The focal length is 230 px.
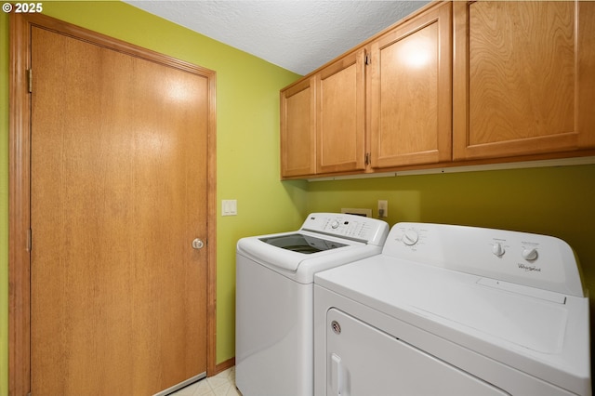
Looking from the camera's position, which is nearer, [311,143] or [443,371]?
[443,371]

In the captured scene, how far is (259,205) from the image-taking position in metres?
1.93

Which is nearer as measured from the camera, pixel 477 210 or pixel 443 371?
pixel 443 371

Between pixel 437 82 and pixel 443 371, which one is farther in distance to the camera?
pixel 437 82

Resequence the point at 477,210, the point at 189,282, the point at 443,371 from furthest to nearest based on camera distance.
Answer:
the point at 189,282 → the point at 477,210 → the point at 443,371

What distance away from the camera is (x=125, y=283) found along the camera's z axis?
53.7 inches

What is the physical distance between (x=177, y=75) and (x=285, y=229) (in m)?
1.43

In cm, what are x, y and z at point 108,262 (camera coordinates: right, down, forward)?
(-109, 37, 132)

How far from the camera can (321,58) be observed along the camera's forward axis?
6.11 ft

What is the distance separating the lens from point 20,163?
1085 millimetres

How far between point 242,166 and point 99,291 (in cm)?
116

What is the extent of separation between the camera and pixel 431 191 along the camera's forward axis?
1.43 metres

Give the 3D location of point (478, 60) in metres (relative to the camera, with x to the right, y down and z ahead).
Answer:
(0.75, -0.57, 0.94)

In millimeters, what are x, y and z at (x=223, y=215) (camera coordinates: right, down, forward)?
(-559, 130, 1729)

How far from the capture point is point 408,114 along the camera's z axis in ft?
3.82

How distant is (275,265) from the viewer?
44.5 inches

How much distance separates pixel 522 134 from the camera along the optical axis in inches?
33.8

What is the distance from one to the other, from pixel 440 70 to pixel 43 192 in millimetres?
2007

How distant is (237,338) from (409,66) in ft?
6.23

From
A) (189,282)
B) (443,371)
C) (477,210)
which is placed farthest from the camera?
(189,282)

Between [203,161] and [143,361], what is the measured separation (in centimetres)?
133

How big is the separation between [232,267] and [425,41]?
6.03 ft

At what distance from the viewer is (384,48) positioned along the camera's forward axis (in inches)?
49.3
